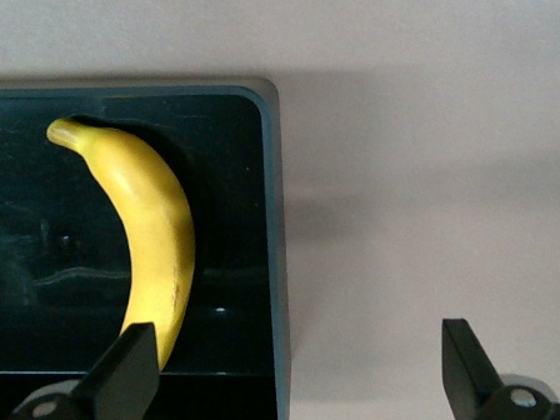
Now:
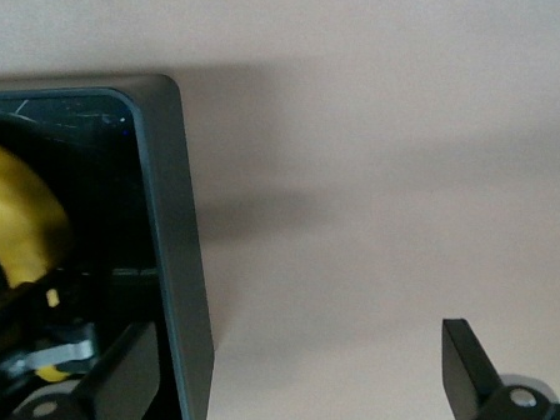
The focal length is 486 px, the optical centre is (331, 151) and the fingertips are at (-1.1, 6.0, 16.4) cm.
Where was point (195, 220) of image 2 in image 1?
[283, 222]
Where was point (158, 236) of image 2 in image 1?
[268, 235]
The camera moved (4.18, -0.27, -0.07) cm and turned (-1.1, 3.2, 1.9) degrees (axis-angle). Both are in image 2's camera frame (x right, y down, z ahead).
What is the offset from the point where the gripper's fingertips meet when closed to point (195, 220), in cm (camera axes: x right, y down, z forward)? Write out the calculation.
Same point in image 1: (283, 222)
Lens distortion: small
Without the rotation = (283, 222) rotated by (1.1, -3.2, -1.9) degrees = (258, 215)
Disparity in x = 258 - 195 = 63 px
Pixels from centre = 258 - 331 = -73 px
Depth = (focal length × move right - pixels from centre × move ahead) / disparity = (486 × 4.18 - (-73) × (-0.07)) / 63 = (2031.48 - 5.11) / 63 = 2026.37 / 63 = 32.2 cm
Right of the camera = (x - centre x) × depth / focal length = (195 - 331) × 32.2 / 486 = -9.0 cm
Down from the camera = (y - centre y) × depth / focal length = (220 - 151) × 32.2 / 486 = 4.6 cm
Offset = (right, down, depth) - fingertips = (-9.0, 4.6, 32.2) - (-1.1, 6.0, 16.4) = (-7.9, -1.4, 15.8) cm
If I closed now, would that point be between the fingertips? no
